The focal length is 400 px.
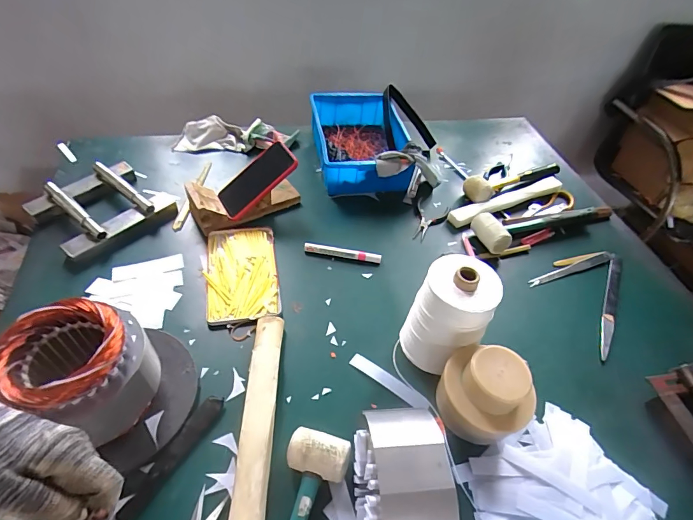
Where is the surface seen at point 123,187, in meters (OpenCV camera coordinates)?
(-0.405, -0.132, 0.717)

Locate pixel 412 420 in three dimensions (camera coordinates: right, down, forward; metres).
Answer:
(0.069, 0.169, 0.416)

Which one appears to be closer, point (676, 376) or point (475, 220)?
point (676, 376)

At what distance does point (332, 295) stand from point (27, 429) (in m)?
0.438

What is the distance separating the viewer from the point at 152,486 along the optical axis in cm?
45.7

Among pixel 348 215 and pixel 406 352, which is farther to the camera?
pixel 348 215

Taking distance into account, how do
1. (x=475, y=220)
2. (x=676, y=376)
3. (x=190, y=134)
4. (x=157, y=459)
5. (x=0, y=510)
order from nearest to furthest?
1. (x=0, y=510)
2. (x=157, y=459)
3. (x=676, y=376)
4. (x=475, y=220)
5. (x=190, y=134)

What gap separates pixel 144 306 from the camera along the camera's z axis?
2.024 ft

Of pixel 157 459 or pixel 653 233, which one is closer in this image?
pixel 157 459

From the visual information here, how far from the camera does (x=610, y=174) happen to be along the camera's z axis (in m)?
1.633

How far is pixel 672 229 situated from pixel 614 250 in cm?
80.4

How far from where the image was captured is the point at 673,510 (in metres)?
0.494

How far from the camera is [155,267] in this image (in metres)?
0.653

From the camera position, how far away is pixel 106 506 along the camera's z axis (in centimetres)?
27.3

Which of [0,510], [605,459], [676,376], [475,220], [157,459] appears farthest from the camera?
[475,220]

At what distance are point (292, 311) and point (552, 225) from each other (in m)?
0.558

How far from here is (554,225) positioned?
2.658ft

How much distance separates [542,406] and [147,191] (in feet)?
2.533

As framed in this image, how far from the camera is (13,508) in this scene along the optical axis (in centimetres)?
24.9

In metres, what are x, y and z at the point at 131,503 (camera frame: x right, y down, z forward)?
(-0.242, 0.274, 0.446)

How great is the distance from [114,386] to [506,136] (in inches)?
42.03

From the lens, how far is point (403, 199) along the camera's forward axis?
841mm

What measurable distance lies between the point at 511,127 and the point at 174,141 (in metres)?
0.883
